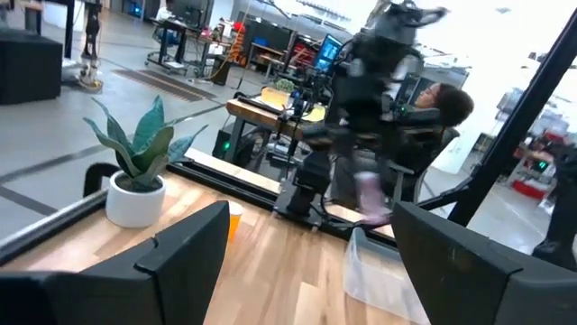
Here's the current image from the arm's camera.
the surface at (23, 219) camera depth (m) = 1.5
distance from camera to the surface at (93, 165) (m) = 0.6
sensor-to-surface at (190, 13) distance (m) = 4.8
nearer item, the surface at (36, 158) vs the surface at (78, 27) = surface at (36, 158)
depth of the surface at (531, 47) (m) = 4.1
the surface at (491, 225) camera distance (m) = 3.7
